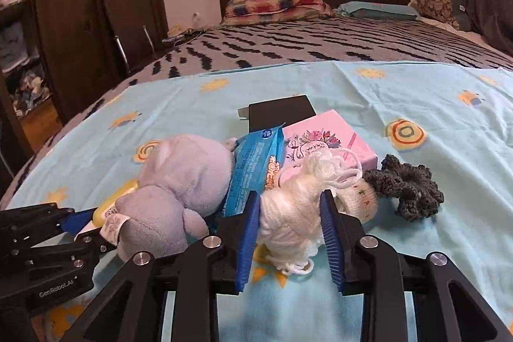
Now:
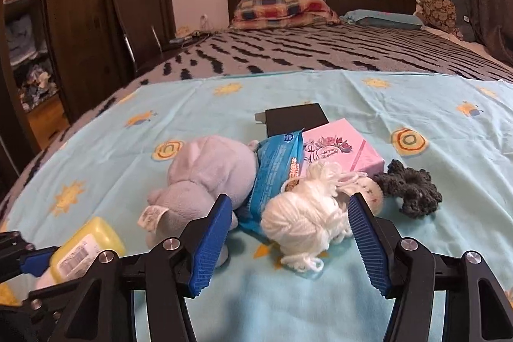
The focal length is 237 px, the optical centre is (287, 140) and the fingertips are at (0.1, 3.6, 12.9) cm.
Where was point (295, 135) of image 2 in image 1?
[274, 131]
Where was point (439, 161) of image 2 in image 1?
[440, 155]
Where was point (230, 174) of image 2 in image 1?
[200, 177]
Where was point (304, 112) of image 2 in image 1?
[291, 105]
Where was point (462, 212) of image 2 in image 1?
[468, 214]
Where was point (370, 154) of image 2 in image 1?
[361, 149]
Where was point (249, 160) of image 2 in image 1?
[223, 160]
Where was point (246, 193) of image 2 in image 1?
[220, 197]
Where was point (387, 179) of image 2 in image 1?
[380, 177]
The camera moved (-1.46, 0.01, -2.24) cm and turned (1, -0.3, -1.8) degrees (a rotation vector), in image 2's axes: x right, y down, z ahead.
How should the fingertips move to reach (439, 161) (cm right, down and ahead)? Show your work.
Same point in image 1: (440, 155)
Lens distortion: too large to triangulate
Depth by eye ≈ 19.7 cm
Right of the camera ≈ 14.9 cm
Down from the camera ≈ 2.0 cm
From the fingertips = (right, down, depth) − fingertips = (14.9, 2.0, 19.7) − (0.1, 3.6, 12.9) = (14.8, -1.6, 6.8) cm
Would closing now pinch that exact spot? no
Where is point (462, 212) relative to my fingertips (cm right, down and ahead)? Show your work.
Same point in image 1: (468, 214)
Lens distortion: large, but it has little effect on this depth
Corrected for the turn = (468, 214) rotated by (-1, 0.3, 1.8) degrees = (469, 225)
Disparity in y = 225 − 212 = 13 px
Pixels from centre = 225 − 140 = 85 px
Depth = (focal length × move down − pixels from centre × move ahead) / disparity = (237 × 0.01 − 85 × (-2.24)) / 13 = (2.37 − (-190.4)) / 13 = 192.77 / 13 = 14.8 cm
Right of the camera ≈ 14.3 cm
Down from the camera ≈ 5.8 cm
From the fingertips = (right, down, depth) − fingertips = (14.3, 5.8, 14.8) − (0.1, 3.6, 12.9) = (14.2, 2.2, 1.9) cm
Would closing now pinch that exact spot? no
